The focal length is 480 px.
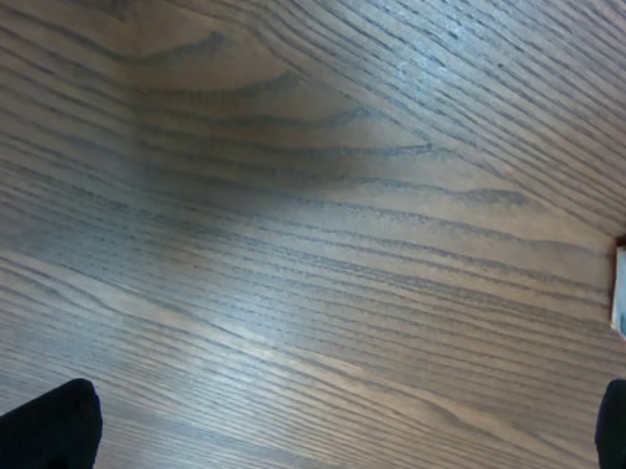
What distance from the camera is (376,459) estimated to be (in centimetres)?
28.5

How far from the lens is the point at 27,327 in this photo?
232 mm

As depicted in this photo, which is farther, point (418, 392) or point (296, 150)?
point (418, 392)

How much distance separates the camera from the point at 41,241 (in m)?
0.213

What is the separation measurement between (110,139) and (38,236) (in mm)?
57

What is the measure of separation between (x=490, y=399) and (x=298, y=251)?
0.147 metres

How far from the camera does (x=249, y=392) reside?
25.6cm

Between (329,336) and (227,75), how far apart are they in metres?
0.133

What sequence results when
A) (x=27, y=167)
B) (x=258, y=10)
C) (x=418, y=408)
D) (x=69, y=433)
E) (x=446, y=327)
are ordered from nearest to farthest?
(x=69, y=433), (x=258, y=10), (x=27, y=167), (x=446, y=327), (x=418, y=408)

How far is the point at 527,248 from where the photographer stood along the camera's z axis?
0.224 meters

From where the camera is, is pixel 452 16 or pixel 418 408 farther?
pixel 418 408

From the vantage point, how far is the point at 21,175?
0.655 ft

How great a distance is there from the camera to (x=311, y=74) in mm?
186

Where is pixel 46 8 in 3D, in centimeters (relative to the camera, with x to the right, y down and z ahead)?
(-9.4, -8.0, 17.4)

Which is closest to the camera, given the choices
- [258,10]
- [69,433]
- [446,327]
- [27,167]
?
[69,433]

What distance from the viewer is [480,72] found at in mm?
188

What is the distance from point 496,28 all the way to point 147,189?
15.5 cm

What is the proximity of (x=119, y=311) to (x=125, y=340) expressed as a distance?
0.018 meters

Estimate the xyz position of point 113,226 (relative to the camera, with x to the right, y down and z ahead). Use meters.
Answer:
(-0.086, -0.003, 0.211)

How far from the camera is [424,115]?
0.195 metres

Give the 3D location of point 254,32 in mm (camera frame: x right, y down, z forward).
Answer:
(-22, -75, 179)

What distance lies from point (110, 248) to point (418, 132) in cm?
14.3

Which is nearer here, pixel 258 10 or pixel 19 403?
pixel 258 10
